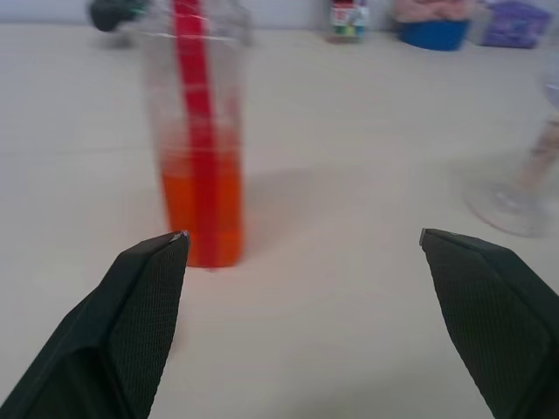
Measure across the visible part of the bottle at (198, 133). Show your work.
Real size ≈ 3.9 cm
Opposite edges: (153, 133), (240, 133)
Apparent size = 240 − 153 = 87 px
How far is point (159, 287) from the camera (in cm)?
7.8
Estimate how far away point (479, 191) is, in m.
0.288
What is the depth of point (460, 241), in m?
0.085
